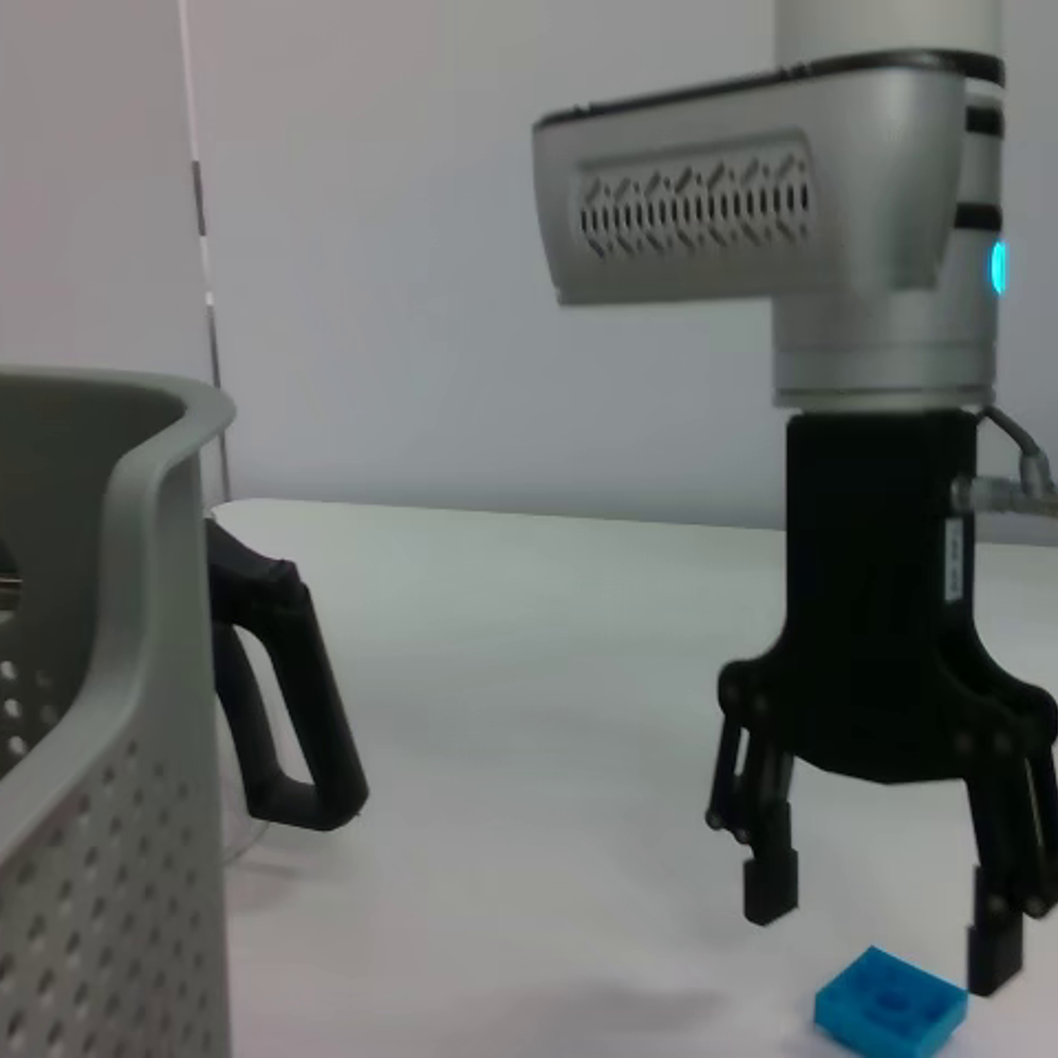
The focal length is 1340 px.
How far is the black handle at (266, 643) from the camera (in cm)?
45.1
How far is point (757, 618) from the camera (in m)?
0.669
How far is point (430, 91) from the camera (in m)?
0.777
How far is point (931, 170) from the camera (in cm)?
28.1
